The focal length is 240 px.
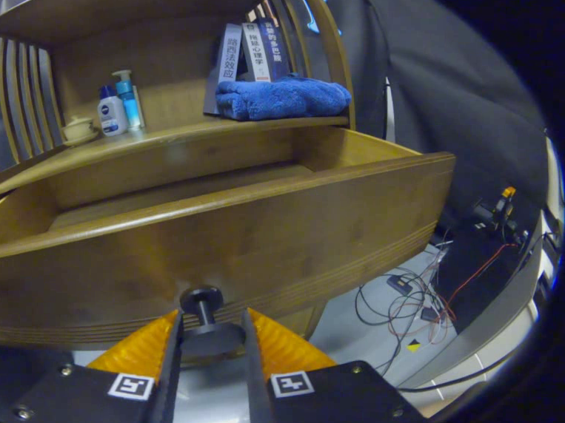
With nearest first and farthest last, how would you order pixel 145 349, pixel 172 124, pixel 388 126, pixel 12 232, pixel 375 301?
pixel 145 349, pixel 12 232, pixel 172 124, pixel 375 301, pixel 388 126

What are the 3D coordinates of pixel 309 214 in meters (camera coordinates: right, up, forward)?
(0.016, -0.002, 0.140)

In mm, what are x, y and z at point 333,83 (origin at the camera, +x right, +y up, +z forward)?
(92, 220, 316)

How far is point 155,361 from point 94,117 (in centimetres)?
64.1

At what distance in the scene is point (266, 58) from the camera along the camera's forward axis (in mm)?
408

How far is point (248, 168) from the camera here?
45.6cm

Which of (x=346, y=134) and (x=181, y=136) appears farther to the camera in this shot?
(x=346, y=134)

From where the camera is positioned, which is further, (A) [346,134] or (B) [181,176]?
(B) [181,176]

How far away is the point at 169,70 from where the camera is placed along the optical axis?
0.461 metres

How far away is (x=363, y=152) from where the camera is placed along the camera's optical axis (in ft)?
1.000

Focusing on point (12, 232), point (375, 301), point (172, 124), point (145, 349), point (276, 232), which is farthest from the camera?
point (375, 301)

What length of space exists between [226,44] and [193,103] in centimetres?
21.8

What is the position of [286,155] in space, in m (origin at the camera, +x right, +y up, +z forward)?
(0.012, 0.128, 0.480)

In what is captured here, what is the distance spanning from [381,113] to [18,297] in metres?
1.247

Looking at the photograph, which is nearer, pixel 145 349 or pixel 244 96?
pixel 145 349

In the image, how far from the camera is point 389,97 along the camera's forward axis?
0.949 meters

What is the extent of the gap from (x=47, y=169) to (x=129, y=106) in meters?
0.312

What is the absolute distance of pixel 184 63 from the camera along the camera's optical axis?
0.468 metres

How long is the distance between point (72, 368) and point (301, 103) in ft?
1.112

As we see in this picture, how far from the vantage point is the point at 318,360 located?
83 millimetres

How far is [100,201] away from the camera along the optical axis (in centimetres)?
34.9

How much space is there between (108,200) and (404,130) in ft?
3.909

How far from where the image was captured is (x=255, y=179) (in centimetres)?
41.1
